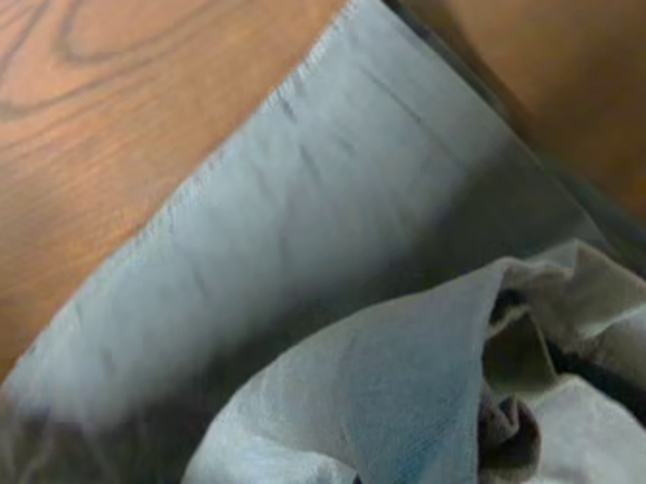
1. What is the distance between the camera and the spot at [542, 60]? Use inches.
10.6
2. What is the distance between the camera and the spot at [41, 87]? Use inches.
18.5
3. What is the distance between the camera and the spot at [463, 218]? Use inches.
11.4
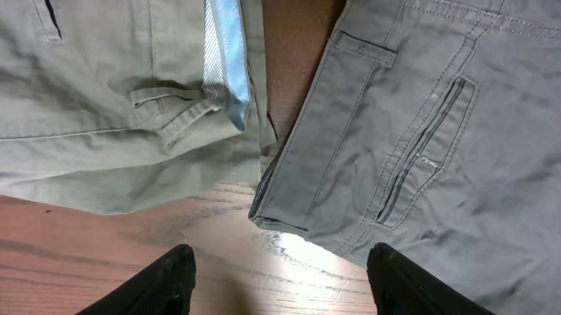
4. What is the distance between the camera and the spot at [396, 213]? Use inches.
9.9
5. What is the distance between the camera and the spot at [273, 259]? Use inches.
10.4
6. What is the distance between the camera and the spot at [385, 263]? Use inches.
3.2
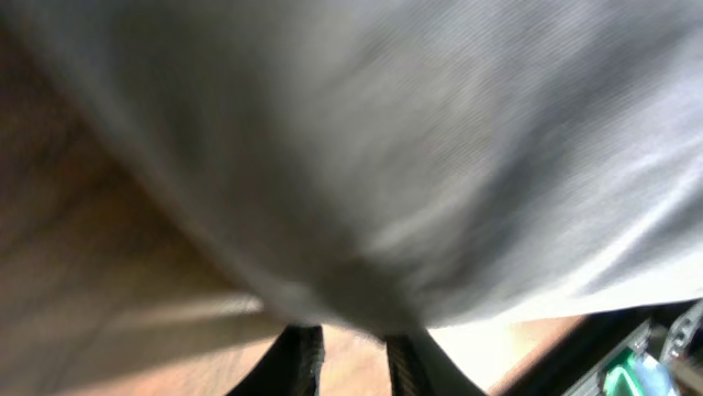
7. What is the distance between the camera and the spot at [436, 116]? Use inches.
3.2
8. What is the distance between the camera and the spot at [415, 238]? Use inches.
3.7
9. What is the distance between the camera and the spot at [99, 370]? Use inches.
2.9
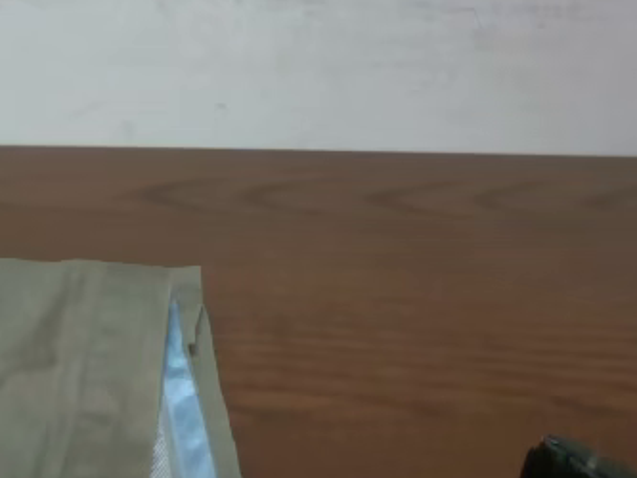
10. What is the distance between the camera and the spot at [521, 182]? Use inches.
24.2
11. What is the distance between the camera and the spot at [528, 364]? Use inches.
15.1
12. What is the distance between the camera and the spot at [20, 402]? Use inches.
10.2
